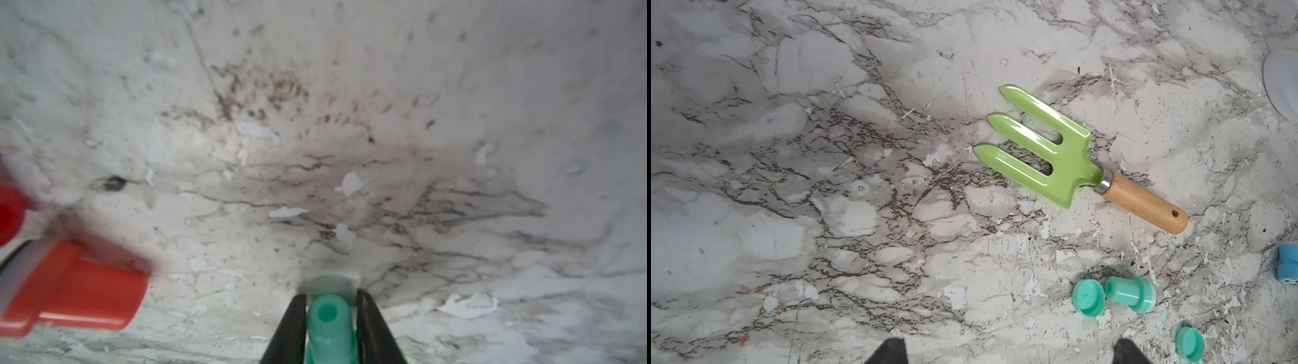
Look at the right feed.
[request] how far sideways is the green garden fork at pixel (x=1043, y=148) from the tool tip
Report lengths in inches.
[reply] right 1.2 in
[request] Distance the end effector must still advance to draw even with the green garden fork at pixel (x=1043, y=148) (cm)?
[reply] 17.7 cm
